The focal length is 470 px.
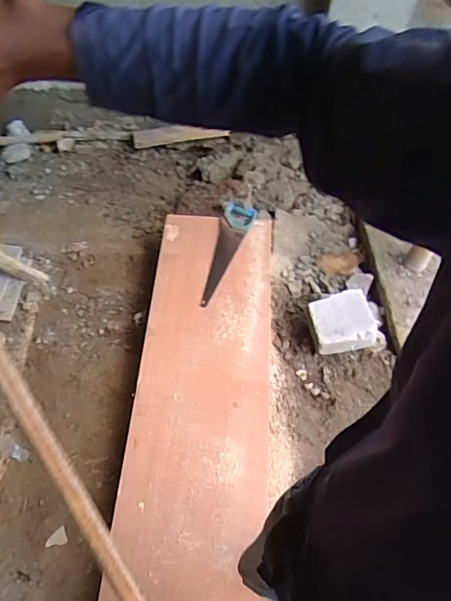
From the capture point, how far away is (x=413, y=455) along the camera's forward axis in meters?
0.40

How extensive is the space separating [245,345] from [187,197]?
91.8cm

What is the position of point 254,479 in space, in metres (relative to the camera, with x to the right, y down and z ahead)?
(0.079, 0.499, 1.279)

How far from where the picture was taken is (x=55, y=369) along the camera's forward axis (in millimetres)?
1569

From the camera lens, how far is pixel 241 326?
160.7cm

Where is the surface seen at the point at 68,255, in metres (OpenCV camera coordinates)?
(-0.644, -0.178, 1.905)

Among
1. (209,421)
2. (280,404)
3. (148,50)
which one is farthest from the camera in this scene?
(280,404)

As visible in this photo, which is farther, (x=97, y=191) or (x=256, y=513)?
(x=97, y=191)

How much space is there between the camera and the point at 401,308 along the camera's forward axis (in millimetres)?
1705

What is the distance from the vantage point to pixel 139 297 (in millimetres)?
1797

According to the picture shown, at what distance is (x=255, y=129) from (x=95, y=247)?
5.350ft

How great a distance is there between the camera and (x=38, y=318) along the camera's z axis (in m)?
1.69

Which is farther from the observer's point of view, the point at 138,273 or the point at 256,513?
the point at 138,273

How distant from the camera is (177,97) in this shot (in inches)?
15.46

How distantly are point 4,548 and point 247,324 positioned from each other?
1011 mm

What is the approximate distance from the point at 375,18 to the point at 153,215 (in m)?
1.31

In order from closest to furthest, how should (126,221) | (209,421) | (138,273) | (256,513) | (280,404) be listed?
(256,513) < (209,421) < (280,404) < (138,273) < (126,221)

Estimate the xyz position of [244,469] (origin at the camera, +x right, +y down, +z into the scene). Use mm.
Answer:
(50, 477, 1296)

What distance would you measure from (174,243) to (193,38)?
4.836 feet

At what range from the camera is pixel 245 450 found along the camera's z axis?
133.4cm

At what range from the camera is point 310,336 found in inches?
68.45

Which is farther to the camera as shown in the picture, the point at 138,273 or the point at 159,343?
the point at 138,273

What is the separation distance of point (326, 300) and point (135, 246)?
815mm
